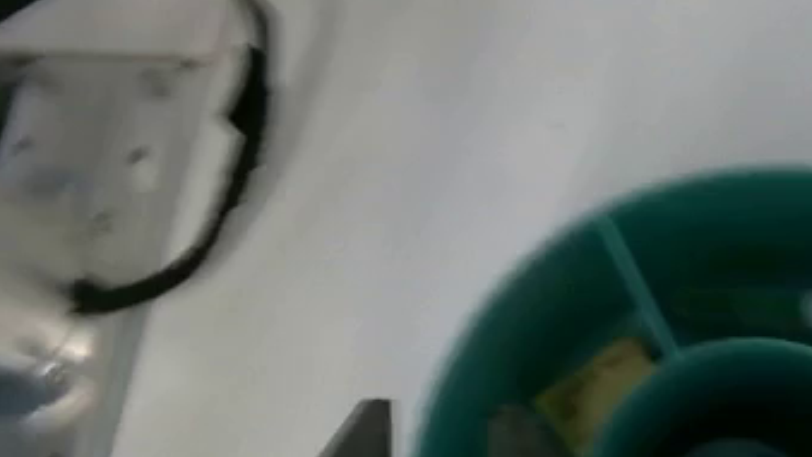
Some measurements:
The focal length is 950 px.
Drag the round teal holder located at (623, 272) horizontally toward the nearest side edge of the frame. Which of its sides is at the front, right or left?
right
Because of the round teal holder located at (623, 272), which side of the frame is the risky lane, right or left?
right
